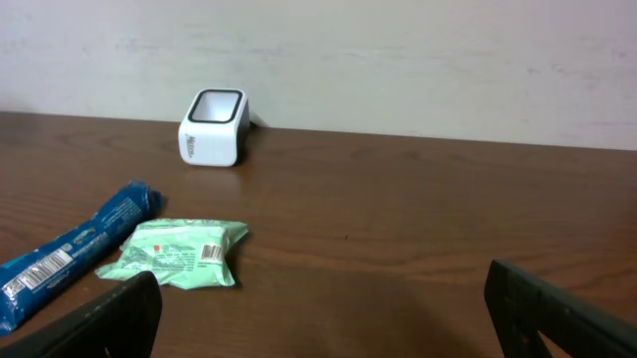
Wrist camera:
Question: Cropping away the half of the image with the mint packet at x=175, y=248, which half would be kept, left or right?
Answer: right

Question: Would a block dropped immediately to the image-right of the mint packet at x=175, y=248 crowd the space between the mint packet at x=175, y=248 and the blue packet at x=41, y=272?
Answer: no

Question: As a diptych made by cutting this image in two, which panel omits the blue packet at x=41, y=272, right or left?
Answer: right

